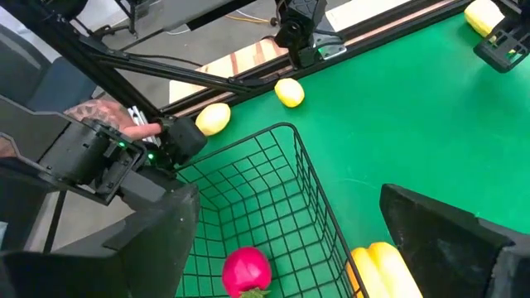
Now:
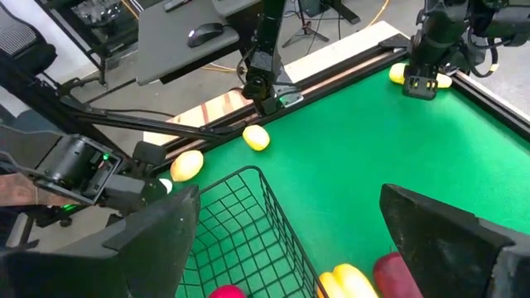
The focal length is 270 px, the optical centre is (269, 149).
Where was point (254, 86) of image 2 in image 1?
[289, 33]
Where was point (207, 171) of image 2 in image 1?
[235, 126]
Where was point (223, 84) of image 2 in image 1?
[254, 36]
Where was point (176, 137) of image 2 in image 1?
[203, 88]
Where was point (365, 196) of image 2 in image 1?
[411, 166]
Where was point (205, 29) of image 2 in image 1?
out of view
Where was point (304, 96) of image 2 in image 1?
[347, 47]
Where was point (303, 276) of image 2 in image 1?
[332, 249]
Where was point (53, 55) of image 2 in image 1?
[84, 1]
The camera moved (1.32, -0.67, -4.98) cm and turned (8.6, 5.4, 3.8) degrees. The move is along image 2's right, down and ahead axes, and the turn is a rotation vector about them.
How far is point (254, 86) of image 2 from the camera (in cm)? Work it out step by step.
In image 1: (289, 33)
Lens distortion: small
With the camera's turn undone = (289, 33) rotated by (-8.6, -5.4, -3.8) degrees = (257, 78)
Disparity in y = 78 - 86 = -8 px, too small to triangulate
Depth ~ 57.5 cm
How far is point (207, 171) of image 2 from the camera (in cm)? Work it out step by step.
In image 1: (235, 126)
Lens distortion: small
With the camera's turn undone = (235, 126) rotated by (-8.6, -5.4, -3.8) degrees = (209, 170)
Disparity in x = 209 - 207 = 2 px, too small to triangulate
Depth ~ 62.2 cm
